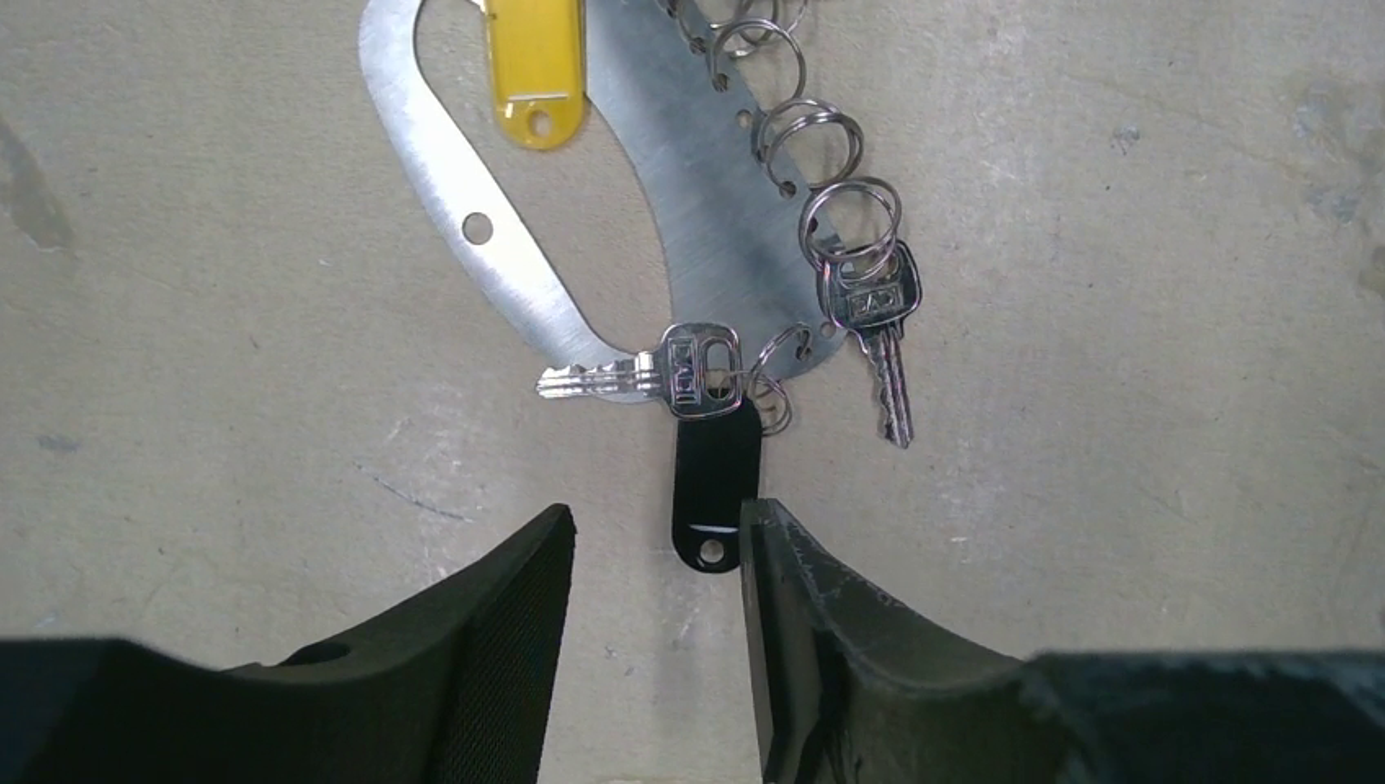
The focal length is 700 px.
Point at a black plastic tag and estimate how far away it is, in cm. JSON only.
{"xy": [714, 481], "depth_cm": 18.5}
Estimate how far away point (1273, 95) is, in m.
0.170
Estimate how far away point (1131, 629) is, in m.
0.193
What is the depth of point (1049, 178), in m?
0.174
